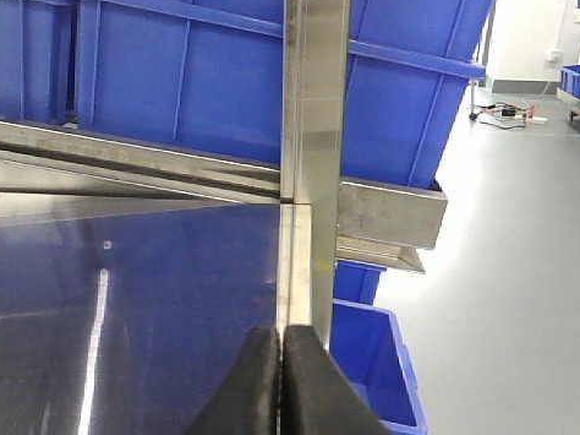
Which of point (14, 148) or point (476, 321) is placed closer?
point (14, 148)

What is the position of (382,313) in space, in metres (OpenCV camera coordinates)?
(0.191, 0.197, 1.255)

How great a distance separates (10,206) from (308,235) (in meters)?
0.312

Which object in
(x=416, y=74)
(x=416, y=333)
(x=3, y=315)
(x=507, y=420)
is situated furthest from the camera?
(x=416, y=333)

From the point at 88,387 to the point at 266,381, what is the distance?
29.9 cm

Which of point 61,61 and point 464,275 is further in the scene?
point 464,275

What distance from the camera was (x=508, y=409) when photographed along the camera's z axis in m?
1.541

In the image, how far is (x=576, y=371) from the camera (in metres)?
1.695

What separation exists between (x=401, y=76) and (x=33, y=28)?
0.421m

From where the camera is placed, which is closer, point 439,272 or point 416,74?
point 416,74

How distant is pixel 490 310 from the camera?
199.3cm

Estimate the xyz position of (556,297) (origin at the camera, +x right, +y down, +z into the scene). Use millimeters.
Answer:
(904, 271, 2091)

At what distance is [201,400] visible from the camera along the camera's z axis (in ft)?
1.158

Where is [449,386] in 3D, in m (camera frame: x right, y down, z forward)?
(0.424, 0.449, 1.626)

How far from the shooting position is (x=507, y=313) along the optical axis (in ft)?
6.494

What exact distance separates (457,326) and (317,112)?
4.705 ft

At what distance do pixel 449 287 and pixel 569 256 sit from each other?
1.943 ft

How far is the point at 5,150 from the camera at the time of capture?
70.4cm

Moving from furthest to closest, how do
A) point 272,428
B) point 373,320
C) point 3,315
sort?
point 373,320, point 3,315, point 272,428

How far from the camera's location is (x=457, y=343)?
5.935 ft

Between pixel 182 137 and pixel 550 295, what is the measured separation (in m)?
1.738

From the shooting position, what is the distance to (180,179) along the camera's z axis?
0.706 meters

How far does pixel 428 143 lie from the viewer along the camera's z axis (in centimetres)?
73.3
